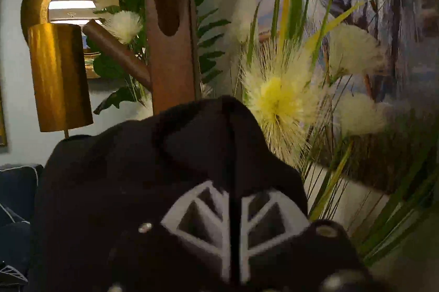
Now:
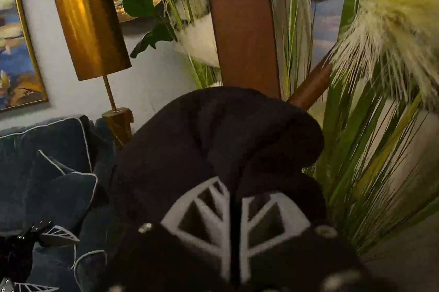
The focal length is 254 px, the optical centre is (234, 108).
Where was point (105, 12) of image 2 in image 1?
[75, 71]
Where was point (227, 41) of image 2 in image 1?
hidden
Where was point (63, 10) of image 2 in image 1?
[36, 63]
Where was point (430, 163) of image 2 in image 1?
[358, 229]
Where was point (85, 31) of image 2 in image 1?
[54, 86]
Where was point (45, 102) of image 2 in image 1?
[3, 146]
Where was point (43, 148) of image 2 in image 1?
out of view
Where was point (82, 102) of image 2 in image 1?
[38, 152]
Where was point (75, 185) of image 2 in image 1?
[23, 235]
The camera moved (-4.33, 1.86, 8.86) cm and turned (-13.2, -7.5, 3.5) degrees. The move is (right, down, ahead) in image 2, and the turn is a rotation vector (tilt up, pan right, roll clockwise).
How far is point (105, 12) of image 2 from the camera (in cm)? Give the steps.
Match in image 1: (75, 71)
Lens distortion: too large to triangulate
Depth by eye ≈ 90.8 cm
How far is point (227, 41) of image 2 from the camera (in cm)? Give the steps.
Match in image 1: hidden, so can't triangulate
Depth by eye ≈ 24.7 cm
